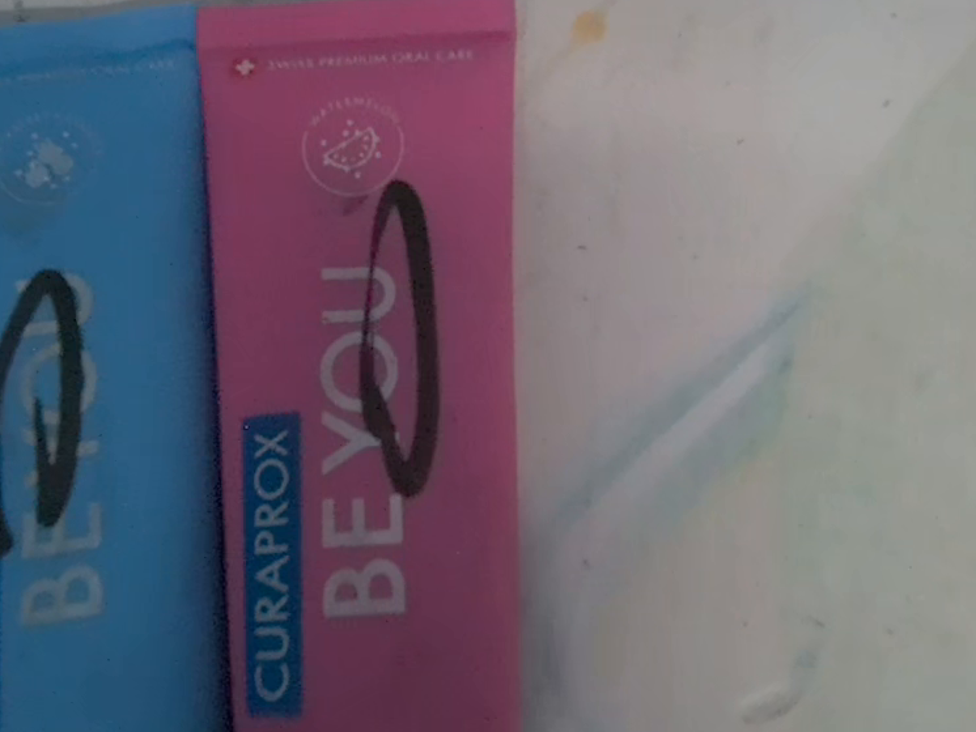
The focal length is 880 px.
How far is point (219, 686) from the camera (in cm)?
10.2
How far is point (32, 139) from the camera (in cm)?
11.1
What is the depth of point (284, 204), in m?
0.109
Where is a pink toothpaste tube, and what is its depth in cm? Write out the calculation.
Position in the image: (353, 97)
Opposite edges: (225, 510), (517, 507)
Apparent span = √((517 − 225)² + (510 − 507)²) = 292 px
True span ≈ 3.4 cm
Depth = focal length × true span ÷ apparent span = 880 × 3.4 ÷ 292 = 10.2 cm
